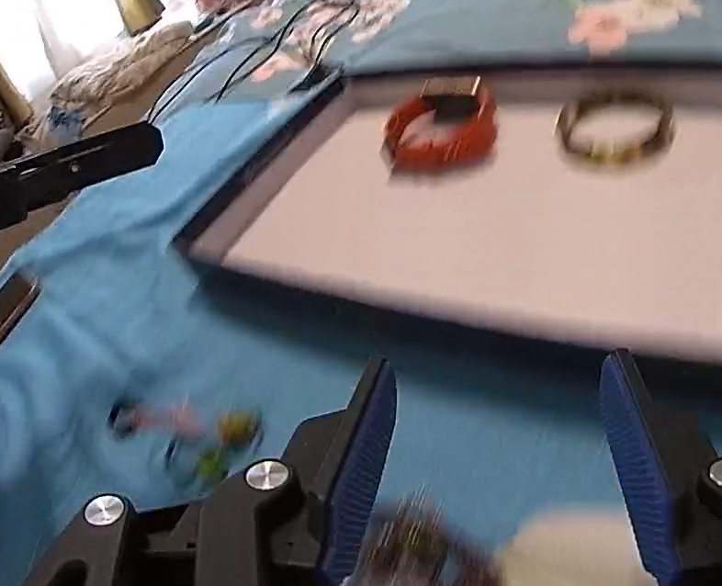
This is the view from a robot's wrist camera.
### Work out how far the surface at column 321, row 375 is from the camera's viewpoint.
Approximately 24.2 cm.

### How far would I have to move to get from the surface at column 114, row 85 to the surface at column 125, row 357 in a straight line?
Approximately 209.0 cm.

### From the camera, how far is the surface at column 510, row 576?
Approximately 15.2 cm.

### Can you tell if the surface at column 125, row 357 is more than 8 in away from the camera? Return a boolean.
True

